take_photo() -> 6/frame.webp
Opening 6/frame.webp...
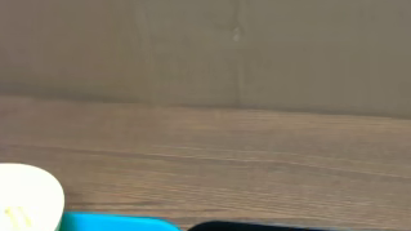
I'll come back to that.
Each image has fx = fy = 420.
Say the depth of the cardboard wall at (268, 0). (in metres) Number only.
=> 0.560
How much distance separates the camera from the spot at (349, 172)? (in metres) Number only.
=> 0.451
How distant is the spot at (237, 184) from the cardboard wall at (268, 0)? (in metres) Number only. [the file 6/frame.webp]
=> 0.257
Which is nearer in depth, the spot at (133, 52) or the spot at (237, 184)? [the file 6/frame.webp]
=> spot at (237, 184)
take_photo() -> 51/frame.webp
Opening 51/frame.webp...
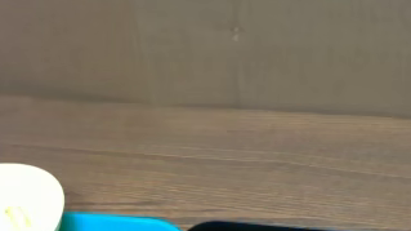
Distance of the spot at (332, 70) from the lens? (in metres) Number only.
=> 0.570
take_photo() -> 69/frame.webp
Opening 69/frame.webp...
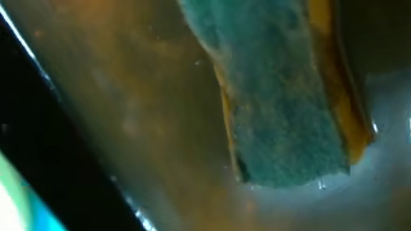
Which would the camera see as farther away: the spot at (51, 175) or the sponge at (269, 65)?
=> spot at (51, 175)
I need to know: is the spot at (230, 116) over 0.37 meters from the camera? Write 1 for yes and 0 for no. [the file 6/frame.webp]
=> 1
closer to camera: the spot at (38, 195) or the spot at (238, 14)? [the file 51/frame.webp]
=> spot at (38, 195)
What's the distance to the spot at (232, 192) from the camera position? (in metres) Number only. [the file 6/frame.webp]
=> 0.439
